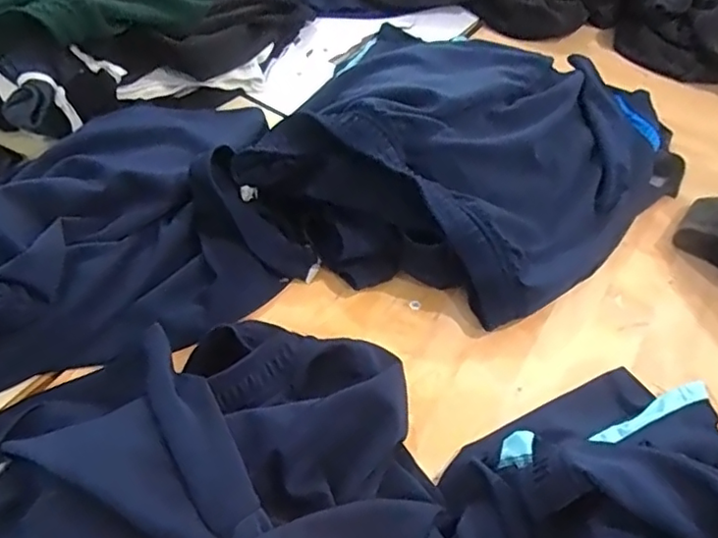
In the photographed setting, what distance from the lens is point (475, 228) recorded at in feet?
1.936

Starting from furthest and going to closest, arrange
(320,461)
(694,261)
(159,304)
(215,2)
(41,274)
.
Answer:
(215,2)
(694,261)
(159,304)
(41,274)
(320,461)

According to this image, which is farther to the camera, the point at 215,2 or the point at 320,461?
the point at 215,2

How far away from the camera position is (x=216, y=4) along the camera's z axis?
824 millimetres

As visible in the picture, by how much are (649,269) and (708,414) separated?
0.224 metres

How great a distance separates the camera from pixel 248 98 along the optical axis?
0.858 metres

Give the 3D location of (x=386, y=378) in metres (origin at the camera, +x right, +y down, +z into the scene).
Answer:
(0.023, 0.093, 0.500)

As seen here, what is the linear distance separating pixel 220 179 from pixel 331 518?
1.171 ft

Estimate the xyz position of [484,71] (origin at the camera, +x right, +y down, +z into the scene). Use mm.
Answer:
(158, -249, 741)

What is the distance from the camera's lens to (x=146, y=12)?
2.317ft

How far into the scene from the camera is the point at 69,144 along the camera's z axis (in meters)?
0.635

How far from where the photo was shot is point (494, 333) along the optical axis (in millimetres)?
613

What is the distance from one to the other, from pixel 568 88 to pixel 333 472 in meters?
0.564

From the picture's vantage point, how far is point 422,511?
44.8cm

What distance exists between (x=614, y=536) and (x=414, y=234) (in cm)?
31.1

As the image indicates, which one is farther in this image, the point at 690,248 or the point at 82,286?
the point at 690,248

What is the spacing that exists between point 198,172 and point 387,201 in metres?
0.200

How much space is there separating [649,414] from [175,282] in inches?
17.79

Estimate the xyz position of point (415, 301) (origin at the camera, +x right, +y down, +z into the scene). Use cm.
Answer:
(6.1, 3.5, 63.1)

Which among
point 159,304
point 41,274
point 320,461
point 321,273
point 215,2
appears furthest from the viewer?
point 215,2

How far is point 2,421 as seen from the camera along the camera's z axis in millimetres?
499

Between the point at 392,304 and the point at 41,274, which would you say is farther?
the point at 392,304

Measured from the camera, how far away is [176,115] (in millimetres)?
716
